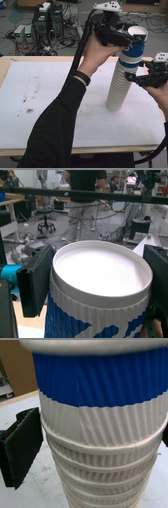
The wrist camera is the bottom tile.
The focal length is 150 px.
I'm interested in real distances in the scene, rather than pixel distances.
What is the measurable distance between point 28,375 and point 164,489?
199.1cm

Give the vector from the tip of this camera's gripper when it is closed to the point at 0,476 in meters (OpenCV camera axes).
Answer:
(-0.213, 0.119, 0.259)

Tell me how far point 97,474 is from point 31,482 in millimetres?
325

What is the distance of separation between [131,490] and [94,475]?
1.16 inches

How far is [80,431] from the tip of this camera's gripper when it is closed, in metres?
0.05

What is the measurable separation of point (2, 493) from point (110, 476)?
0.35 metres

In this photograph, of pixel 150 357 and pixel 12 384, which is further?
pixel 12 384

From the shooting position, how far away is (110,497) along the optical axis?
0.281ft

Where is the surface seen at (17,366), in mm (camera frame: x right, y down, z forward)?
(-792, -678, 1832)

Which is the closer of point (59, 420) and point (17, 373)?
point (59, 420)

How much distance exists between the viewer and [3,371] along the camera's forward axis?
2248 mm

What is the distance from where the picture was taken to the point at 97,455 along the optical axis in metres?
0.06

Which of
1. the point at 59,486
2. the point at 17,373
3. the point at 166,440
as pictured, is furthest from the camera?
the point at 17,373

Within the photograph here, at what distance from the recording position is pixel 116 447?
0.205ft

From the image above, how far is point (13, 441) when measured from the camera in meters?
0.07

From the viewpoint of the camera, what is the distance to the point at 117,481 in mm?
76

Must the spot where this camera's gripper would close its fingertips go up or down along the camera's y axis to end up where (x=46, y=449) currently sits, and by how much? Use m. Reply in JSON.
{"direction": "down", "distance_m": 0.065}

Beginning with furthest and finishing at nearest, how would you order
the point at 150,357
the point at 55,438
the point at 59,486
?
the point at 59,486
the point at 55,438
the point at 150,357

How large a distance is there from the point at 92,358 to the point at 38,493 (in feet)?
1.14

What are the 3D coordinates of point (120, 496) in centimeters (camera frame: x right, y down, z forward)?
(2.1, 4.2, 8.7)

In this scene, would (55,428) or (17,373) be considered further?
(17,373)

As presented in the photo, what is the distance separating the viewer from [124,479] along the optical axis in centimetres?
7.7

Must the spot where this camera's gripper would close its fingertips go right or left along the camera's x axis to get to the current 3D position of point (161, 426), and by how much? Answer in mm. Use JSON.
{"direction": "right", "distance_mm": 24}

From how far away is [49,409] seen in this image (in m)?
0.07

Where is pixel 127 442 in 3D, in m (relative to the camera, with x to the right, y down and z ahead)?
(0.018, 0.008, 0.063)

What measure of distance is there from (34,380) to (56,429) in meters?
2.12

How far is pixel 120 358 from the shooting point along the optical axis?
0.05m
